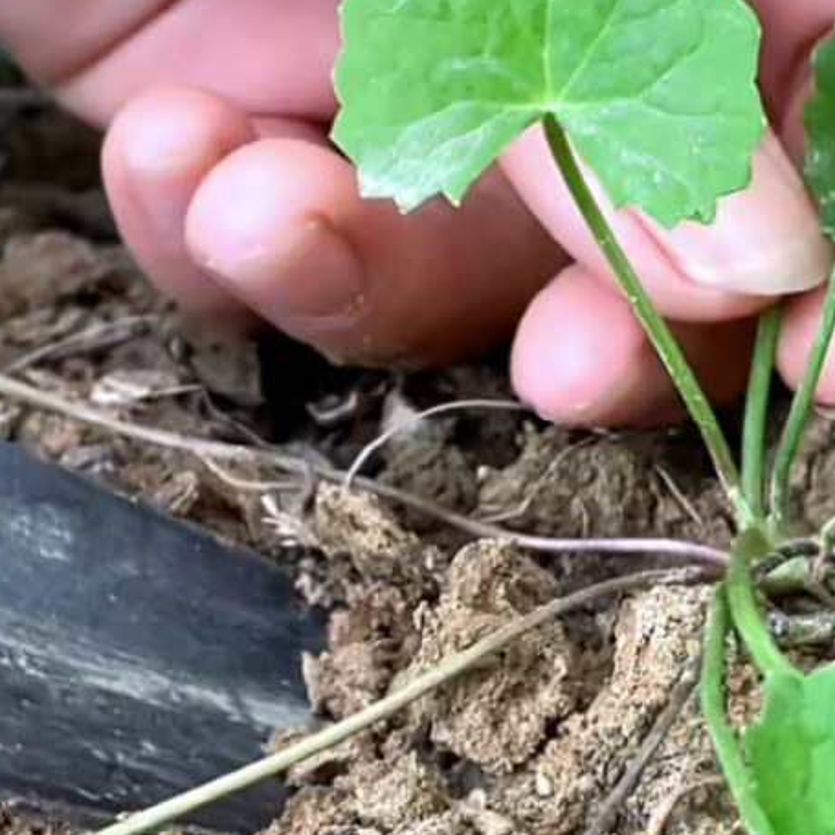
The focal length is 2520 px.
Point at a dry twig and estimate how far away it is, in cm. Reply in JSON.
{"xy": [621, 788], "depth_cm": 21.9}
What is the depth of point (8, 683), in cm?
22.8
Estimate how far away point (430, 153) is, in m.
0.20
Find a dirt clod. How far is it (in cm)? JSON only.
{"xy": [518, 674], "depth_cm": 22.8}
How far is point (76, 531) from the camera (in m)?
0.24
